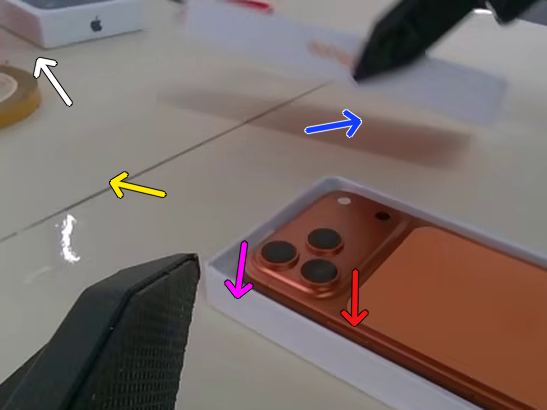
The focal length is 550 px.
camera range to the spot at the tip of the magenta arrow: 21 centimetres
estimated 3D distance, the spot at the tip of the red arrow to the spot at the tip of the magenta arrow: 5 centimetres
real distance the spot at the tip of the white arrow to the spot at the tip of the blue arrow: 26 centimetres
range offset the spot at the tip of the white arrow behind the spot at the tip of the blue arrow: 9 centimetres
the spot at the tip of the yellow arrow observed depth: 30 centimetres
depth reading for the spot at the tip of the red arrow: 19 centimetres
